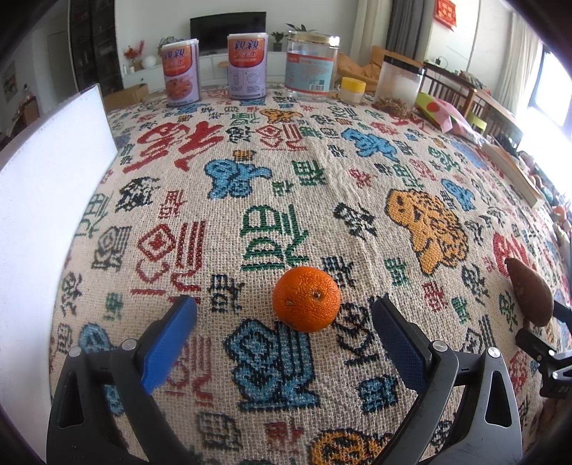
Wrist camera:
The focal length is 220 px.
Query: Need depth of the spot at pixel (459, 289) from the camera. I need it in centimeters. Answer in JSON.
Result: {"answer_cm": 12.4}
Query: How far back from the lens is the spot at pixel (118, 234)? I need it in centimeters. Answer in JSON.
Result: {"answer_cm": 13.5}
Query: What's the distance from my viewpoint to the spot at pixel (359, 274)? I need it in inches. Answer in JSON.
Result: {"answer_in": 5.1}
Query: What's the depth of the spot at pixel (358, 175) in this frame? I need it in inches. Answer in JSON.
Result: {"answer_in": 7.6}
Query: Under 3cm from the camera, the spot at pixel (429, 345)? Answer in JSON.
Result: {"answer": false}
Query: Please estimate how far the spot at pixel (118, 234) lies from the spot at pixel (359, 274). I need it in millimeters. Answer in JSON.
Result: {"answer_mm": 176}
